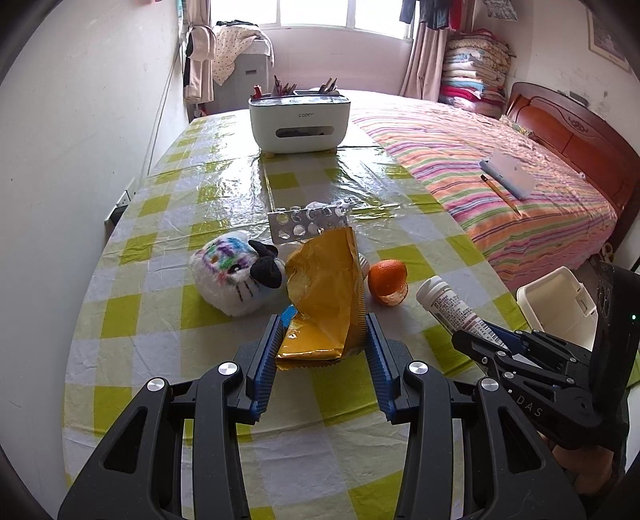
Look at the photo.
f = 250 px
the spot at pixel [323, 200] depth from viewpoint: 36.3 cm.
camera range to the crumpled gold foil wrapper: 11.3 cm.
